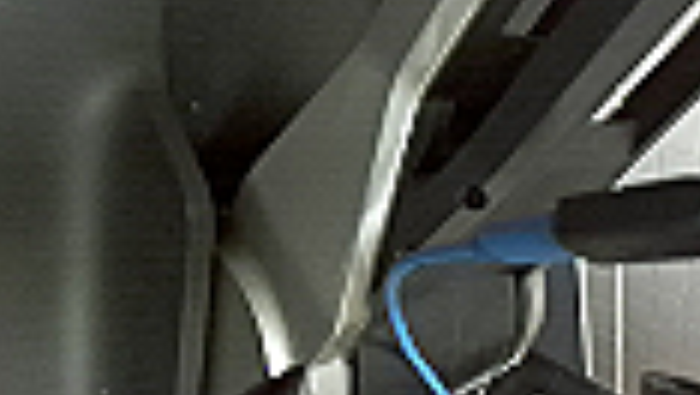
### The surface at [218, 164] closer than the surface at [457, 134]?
no

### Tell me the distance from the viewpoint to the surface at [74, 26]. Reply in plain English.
The range from the camera to the surface at [74, 26] is 20.5 centimetres.

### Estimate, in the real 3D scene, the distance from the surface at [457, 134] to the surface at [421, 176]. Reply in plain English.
The direct distance between the surface at [457, 134] and the surface at [421, 176] works out to 2.5 centimetres.

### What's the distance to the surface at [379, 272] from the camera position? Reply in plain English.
The z-distance from the camera to the surface at [379, 272] is 18.5 centimetres.

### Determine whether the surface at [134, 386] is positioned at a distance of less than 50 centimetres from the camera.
yes

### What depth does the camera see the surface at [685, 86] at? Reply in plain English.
The surface at [685, 86] appears at a camera distance of 20.3 centimetres.

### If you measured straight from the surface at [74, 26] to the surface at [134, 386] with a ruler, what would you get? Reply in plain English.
The real-world distance between the surface at [74, 26] and the surface at [134, 386] is approximately 14.7 centimetres.

